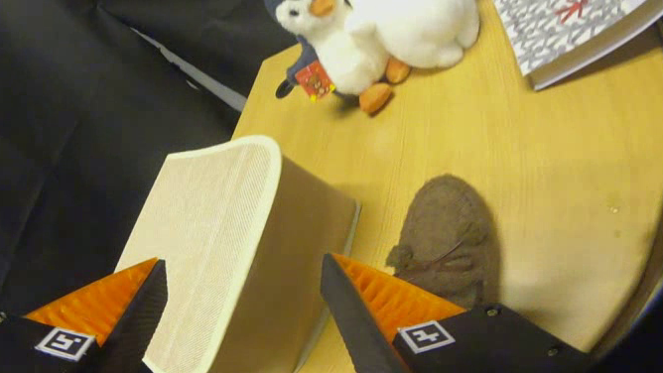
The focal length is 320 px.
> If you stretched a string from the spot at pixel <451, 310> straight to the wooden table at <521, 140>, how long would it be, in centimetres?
25.4 cm
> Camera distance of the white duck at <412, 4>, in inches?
11.9 in
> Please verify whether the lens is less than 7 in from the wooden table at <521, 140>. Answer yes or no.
no
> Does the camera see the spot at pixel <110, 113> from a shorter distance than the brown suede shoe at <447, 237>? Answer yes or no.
no
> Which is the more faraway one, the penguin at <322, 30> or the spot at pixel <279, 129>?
the spot at pixel <279, 129>
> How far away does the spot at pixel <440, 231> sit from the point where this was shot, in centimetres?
22.6 cm
